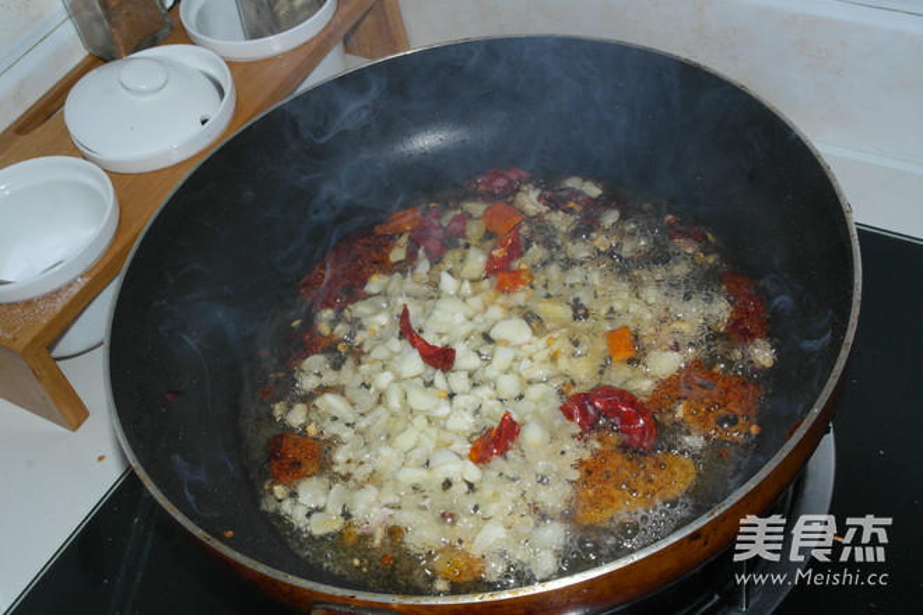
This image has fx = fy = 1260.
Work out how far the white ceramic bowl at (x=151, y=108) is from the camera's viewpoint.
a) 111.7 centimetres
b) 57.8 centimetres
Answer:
b) 57.8 centimetres
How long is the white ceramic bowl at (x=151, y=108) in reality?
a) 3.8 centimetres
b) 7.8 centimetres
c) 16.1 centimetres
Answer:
b) 7.8 centimetres
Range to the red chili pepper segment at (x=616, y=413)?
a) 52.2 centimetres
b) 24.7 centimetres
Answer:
a) 52.2 centimetres
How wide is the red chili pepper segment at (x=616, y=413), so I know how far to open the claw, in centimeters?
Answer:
2.4 centimetres.
